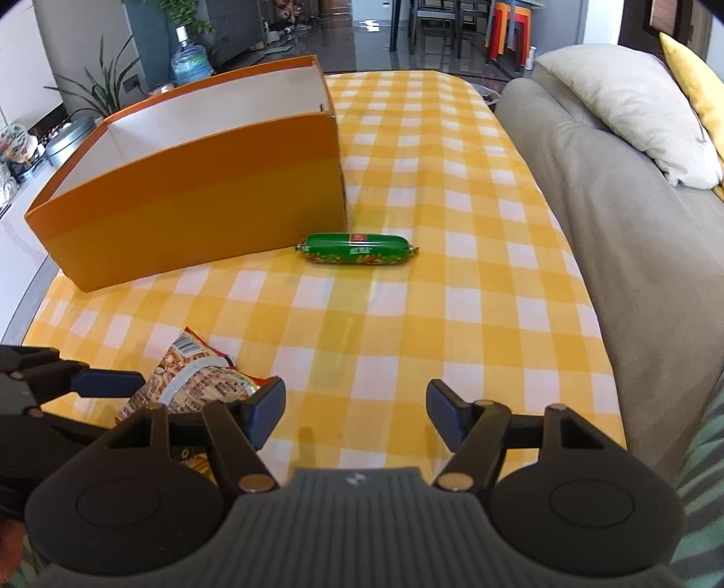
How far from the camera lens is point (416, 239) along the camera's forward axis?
280mm

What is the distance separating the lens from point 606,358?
0.672ft

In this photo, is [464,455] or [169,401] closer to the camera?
[464,455]

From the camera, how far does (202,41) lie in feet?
5.855

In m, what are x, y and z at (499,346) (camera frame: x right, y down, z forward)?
(0.097, 0.028, 0.217)

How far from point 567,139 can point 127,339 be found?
70.5 centimetres

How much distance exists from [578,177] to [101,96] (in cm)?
205.3

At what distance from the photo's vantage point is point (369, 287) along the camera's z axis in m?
0.254

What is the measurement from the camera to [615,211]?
0.362 meters

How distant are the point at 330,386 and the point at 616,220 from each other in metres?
0.436

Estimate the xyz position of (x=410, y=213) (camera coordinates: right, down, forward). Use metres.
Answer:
(0.048, -0.084, 0.302)

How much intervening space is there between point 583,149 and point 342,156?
422mm

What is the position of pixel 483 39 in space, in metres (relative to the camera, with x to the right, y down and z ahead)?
(1.386, -2.927, 2.679)

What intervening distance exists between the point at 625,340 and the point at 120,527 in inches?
17.55

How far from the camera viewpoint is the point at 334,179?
9.41 inches

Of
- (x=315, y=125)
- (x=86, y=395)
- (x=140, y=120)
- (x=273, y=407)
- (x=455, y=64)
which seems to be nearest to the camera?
(x=273, y=407)

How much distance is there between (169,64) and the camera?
5.932 ft

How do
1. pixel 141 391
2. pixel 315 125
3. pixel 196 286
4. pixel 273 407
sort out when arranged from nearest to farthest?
pixel 273 407
pixel 141 391
pixel 315 125
pixel 196 286

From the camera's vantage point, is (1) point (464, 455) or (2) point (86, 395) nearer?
(1) point (464, 455)

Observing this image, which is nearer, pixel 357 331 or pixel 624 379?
pixel 357 331

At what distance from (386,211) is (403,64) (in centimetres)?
240.3

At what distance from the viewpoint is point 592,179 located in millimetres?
413

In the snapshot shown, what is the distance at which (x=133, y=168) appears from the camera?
19.1cm
